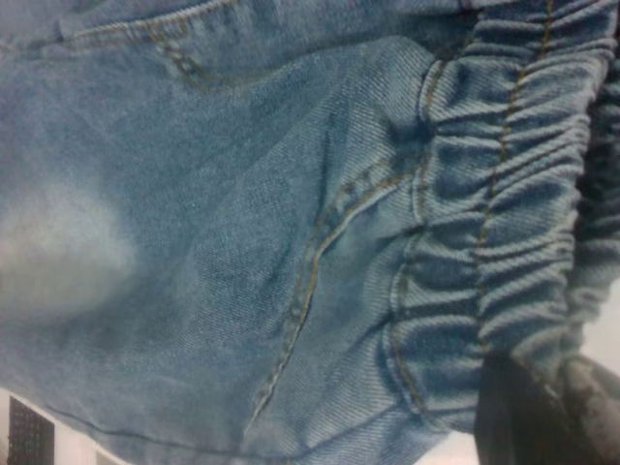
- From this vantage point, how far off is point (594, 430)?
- Roughly 4.3 in
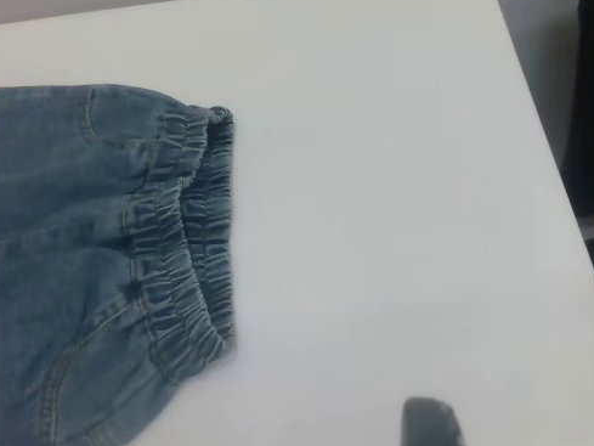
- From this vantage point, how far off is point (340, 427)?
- Roughly 17.1 in
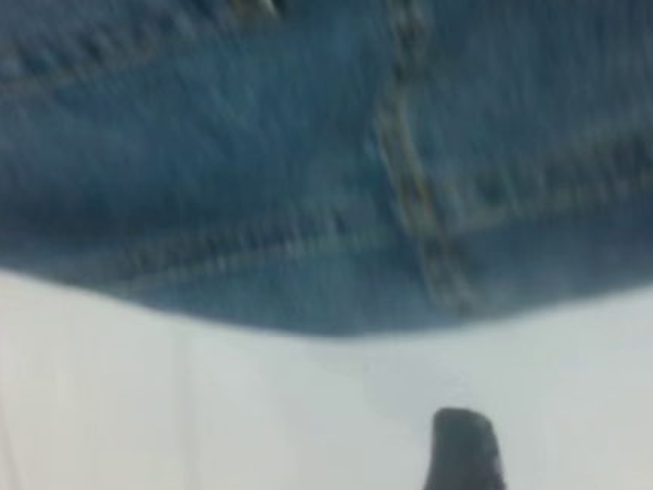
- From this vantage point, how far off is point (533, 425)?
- Roughly 8.5 in
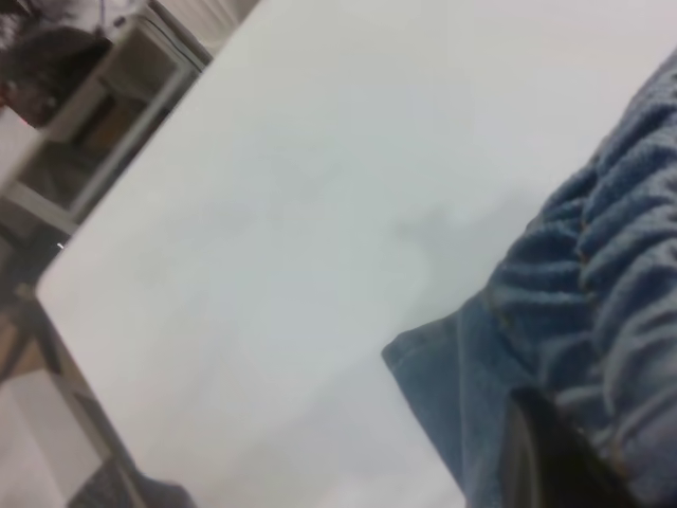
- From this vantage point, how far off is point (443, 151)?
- Roughly 19.7 in
